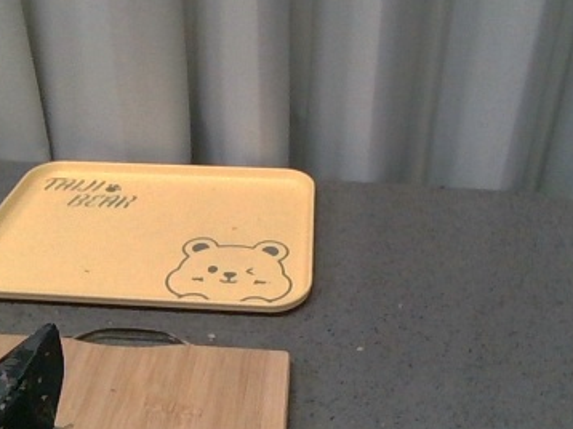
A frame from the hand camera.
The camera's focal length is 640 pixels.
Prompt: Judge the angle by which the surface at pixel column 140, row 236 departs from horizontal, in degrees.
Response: 1

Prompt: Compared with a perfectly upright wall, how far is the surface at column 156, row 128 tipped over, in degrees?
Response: 3

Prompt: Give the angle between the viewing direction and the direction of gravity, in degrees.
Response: 59

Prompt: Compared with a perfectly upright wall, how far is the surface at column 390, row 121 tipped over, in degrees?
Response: 1

